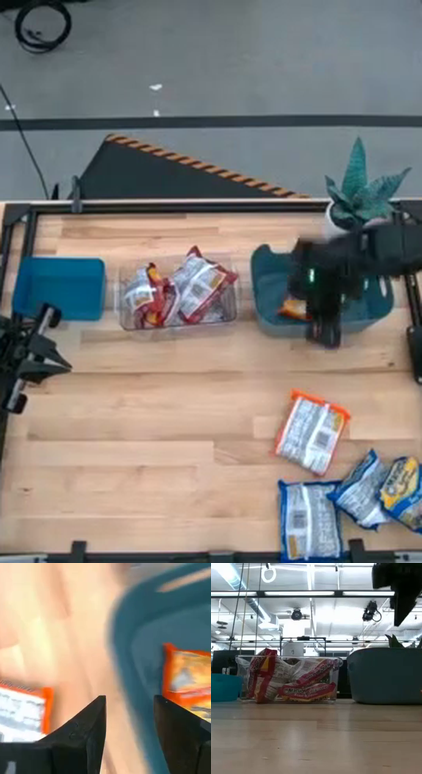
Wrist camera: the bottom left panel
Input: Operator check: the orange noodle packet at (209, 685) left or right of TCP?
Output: right
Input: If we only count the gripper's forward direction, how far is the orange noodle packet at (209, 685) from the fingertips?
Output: 126 mm
